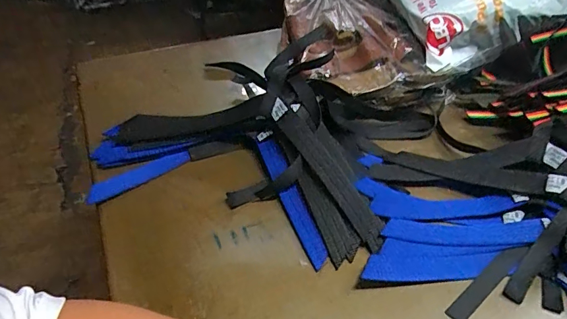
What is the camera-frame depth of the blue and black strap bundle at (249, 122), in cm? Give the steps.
Edges: (86, 199), (366, 199)
Actual size parallel to the image plane ≈ 30.2 cm
Size in the image = 366 - 86 = 280 px
Focal length ≈ 410 px
Depth = focal length · actual size / size in the image = 410 · 30.2 / 280 = 44.2 cm
